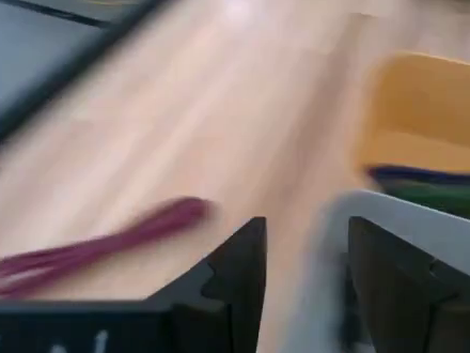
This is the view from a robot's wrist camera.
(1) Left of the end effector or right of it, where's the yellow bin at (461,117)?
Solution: right
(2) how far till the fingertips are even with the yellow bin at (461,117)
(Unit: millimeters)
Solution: 198
